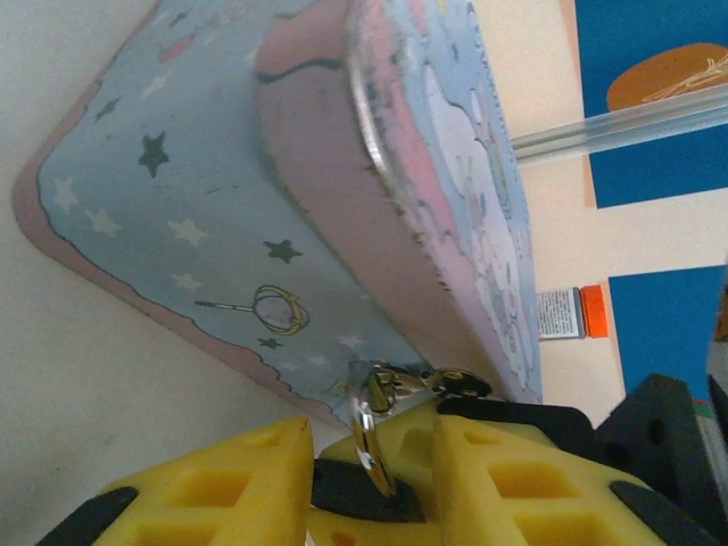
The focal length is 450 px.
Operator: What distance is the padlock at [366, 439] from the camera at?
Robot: Approximately 105 millimeters.
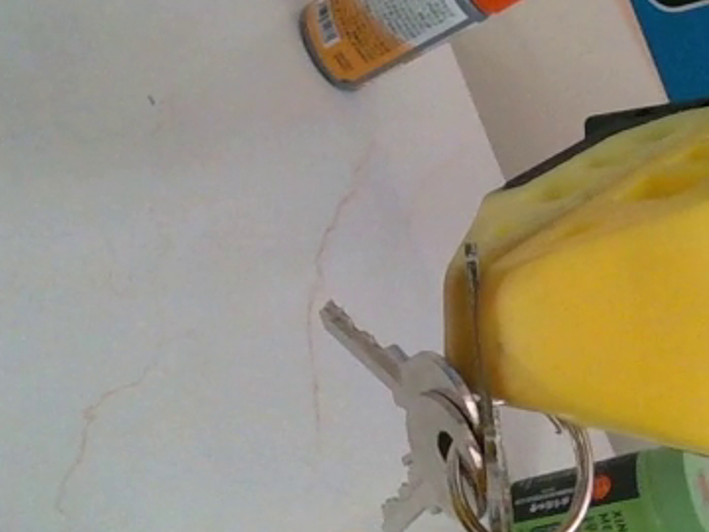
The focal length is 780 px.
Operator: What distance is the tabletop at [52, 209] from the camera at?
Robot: Approximately 254 millimeters.
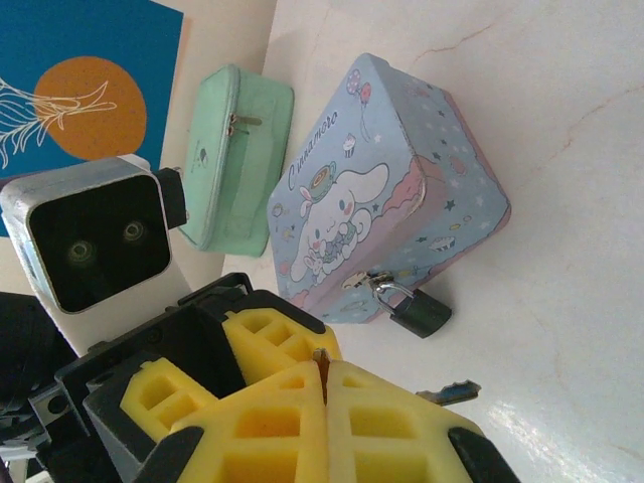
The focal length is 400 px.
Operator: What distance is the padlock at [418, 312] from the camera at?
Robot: Approximately 261 millimeters.
